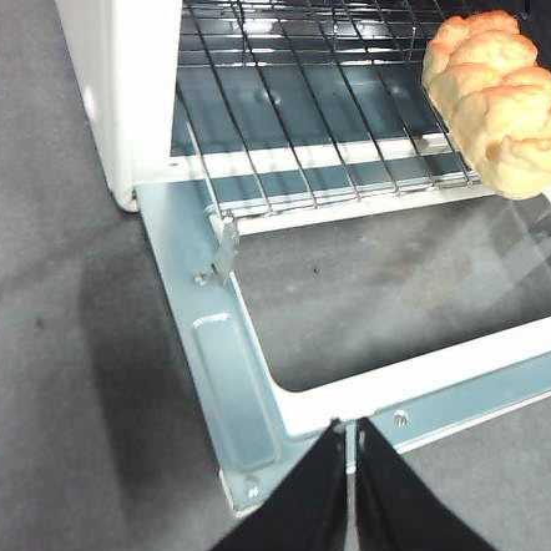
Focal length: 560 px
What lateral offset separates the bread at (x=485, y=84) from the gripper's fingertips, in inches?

2.8 in right

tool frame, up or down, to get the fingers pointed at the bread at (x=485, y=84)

Up

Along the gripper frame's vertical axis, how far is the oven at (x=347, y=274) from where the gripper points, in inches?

1.4 in down

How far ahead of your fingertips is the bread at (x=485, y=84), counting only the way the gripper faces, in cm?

20.7 cm

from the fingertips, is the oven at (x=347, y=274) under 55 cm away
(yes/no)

Yes

